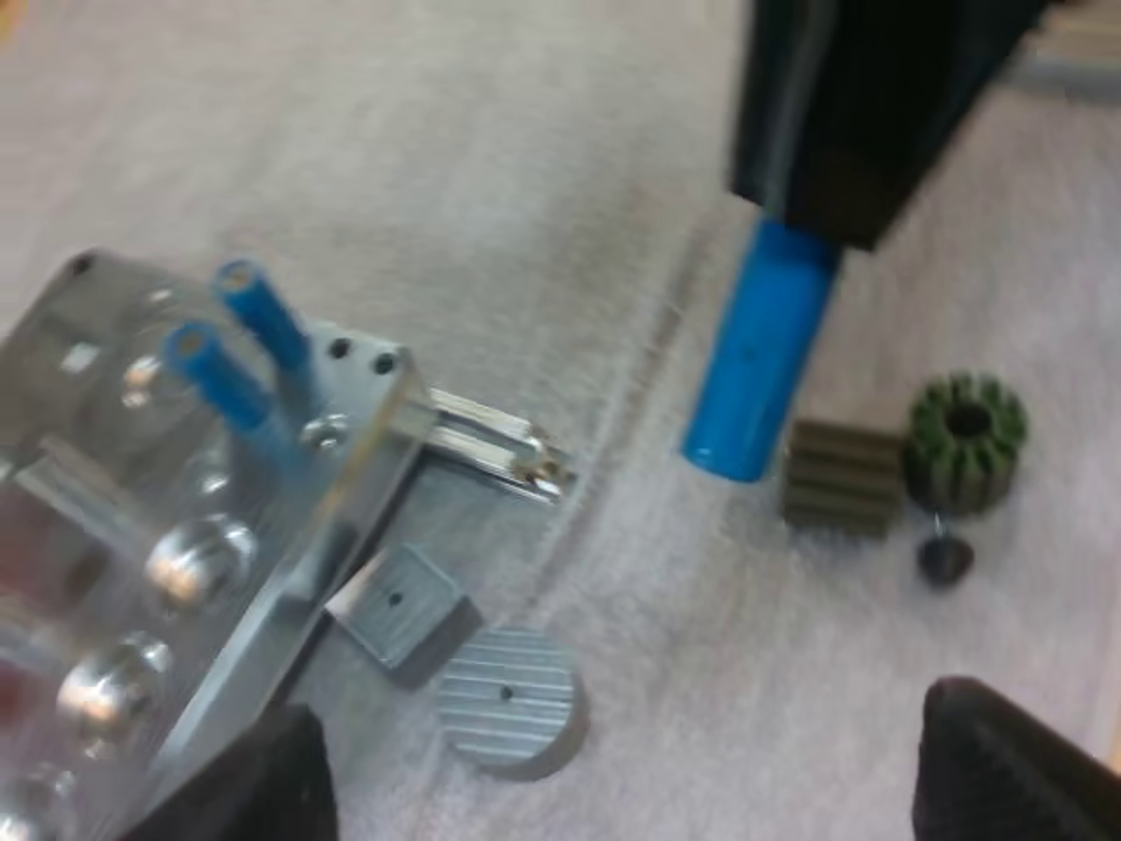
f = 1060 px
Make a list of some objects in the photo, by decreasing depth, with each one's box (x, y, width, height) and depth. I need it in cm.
- metal block with holes: [0, 252, 438, 589], 40.7 cm
- metal block with holes: [328, 545, 154, 144], 40.1 cm
- ridged brown block: [781, 420, 123, 118], 38.6 cm
- small black ball: [918, 534, 56, 55], 38.6 cm
- green gear: [904, 373, 124, 142], 38.3 cm
- round grooved metal cylinder: [438, 627, 152, 154], 37.5 cm

